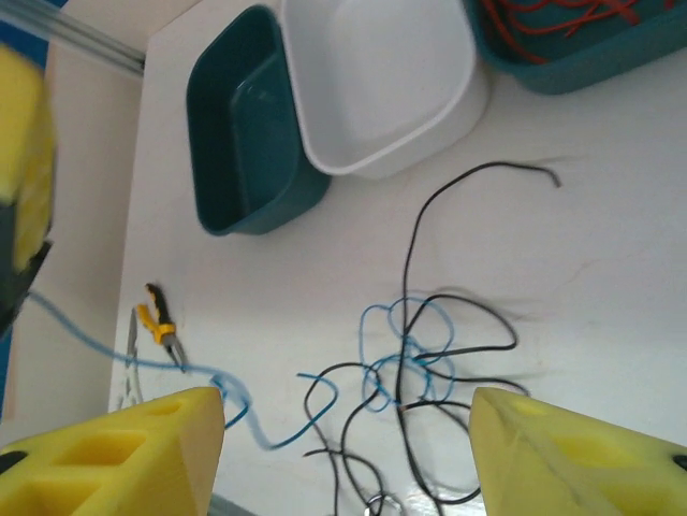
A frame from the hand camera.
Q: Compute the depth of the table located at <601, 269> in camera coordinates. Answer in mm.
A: The range from the camera to the table located at <601, 269> is 284 mm.
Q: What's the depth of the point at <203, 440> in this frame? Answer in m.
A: Looking through the camera, the point at <203, 440> is about 0.083 m away.
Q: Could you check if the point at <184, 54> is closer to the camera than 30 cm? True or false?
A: false
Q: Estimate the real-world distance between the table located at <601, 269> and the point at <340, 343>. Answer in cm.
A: Straight-line distance, the table located at <601, 269> to the point at <340, 343>: 23.1 cm.
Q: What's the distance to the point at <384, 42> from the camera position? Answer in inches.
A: The estimated depth of the point at <384, 42> from the camera is 16.5 in.
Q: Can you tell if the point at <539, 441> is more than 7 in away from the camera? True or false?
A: false
